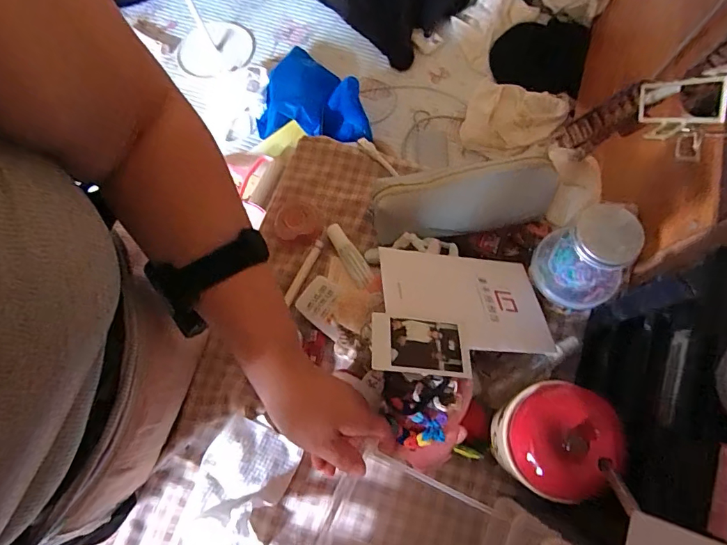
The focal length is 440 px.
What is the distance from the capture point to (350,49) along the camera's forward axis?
40.82 inches

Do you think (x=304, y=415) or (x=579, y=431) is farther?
(x=304, y=415)

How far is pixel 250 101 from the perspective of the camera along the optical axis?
94.9 cm

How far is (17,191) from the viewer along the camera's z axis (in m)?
0.203

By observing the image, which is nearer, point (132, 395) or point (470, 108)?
point (132, 395)

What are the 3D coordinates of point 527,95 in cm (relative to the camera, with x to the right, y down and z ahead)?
(34.6, -37.1, 90.6)

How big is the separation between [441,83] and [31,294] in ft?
3.162

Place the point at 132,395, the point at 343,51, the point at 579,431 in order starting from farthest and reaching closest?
the point at 343,51, the point at 132,395, the point at 579,431

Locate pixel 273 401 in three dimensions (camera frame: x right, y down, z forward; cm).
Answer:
(-6.6, 9.7, 32.8)

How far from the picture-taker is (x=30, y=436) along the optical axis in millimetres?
203

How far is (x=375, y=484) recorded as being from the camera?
0.426 m

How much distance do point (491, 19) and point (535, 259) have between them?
33.04 inches

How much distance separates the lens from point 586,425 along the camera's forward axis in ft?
0.929

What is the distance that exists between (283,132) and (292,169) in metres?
0.420

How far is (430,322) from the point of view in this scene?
1.246 feet

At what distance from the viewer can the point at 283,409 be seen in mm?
328

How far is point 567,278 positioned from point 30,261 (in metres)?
0.398

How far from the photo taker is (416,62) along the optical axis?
3.351ft

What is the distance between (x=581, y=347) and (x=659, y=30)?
2.694 feet

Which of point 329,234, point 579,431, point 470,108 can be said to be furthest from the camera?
point 470,108

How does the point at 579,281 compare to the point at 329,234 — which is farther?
the point at 329,234

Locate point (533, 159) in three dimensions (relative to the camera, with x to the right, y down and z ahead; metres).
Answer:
(0.181, -0.120, 0.459)
